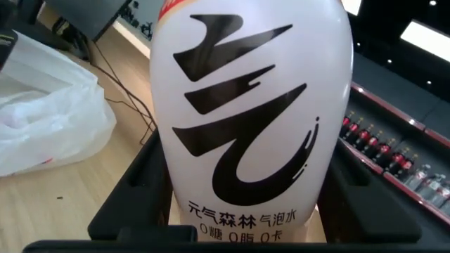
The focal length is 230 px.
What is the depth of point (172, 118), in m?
0.07
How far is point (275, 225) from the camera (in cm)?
8.3
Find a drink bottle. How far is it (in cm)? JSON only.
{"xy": [249, 105], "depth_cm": 6.3}
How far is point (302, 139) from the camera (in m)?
0.07
